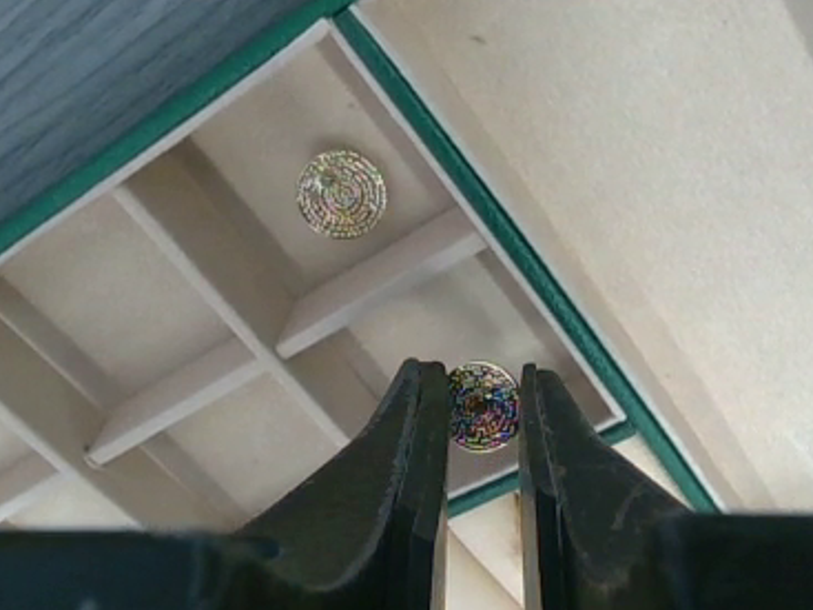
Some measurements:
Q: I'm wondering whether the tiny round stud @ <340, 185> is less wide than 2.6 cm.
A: Yes
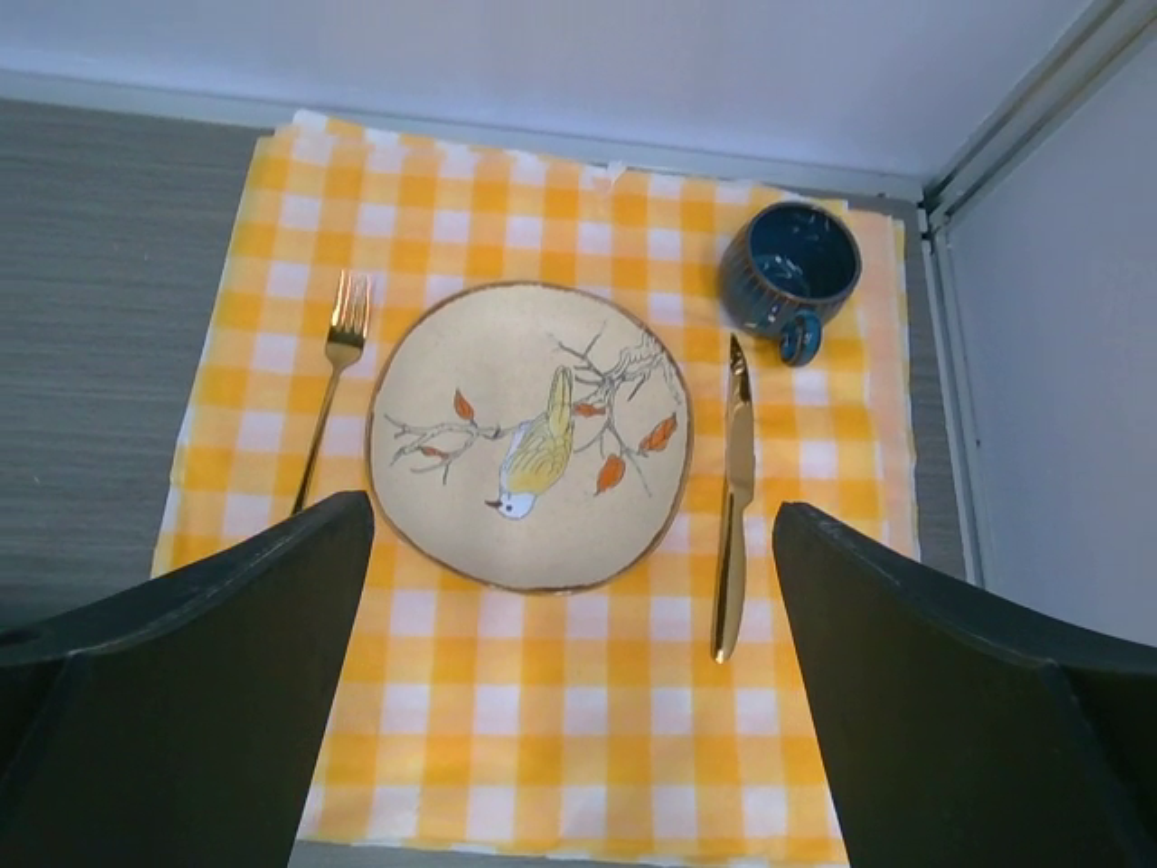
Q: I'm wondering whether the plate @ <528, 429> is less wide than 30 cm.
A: Yes
